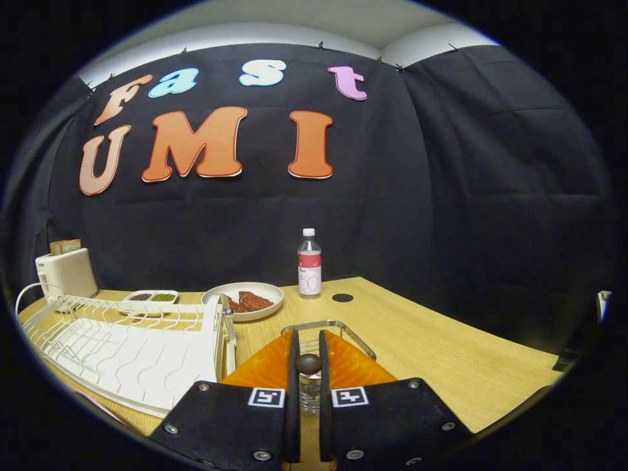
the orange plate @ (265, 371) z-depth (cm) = 8.4
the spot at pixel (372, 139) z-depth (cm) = 71.4
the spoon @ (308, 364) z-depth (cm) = 9.4
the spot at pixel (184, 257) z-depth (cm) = 56.9
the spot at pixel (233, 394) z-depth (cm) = 5.6
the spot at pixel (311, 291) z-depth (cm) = 48.2
